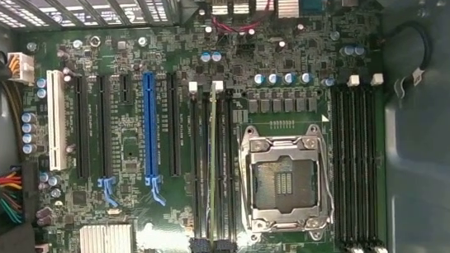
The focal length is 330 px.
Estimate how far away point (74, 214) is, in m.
0.296
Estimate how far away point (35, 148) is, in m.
0.293
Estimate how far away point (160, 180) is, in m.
0.293
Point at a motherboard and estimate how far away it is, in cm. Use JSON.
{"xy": [123, 104], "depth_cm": 29.5}
